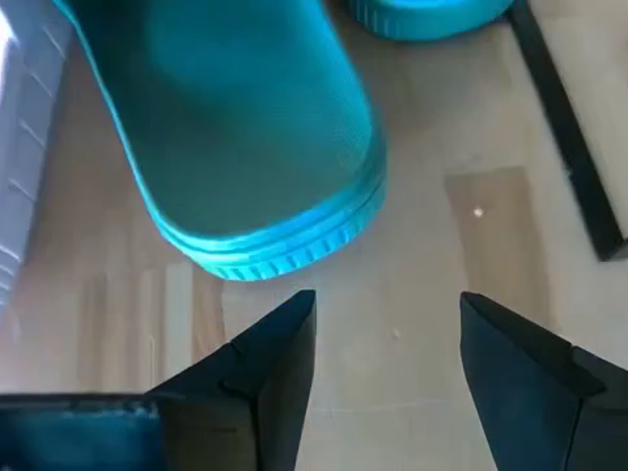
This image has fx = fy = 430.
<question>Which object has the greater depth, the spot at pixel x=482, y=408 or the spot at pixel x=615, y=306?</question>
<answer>The spot at pixel x=615, y=306.</answer>
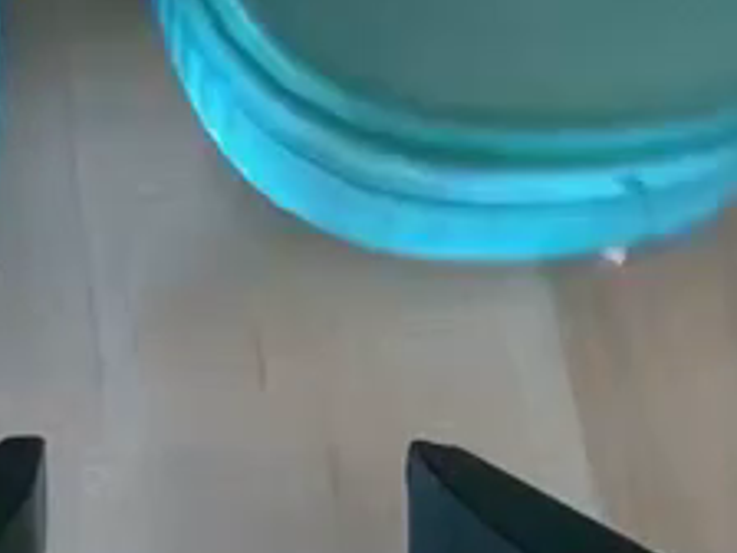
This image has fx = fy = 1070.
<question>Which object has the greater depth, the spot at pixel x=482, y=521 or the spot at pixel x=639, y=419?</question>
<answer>The spot at pixel x=639, y=419.</answer>
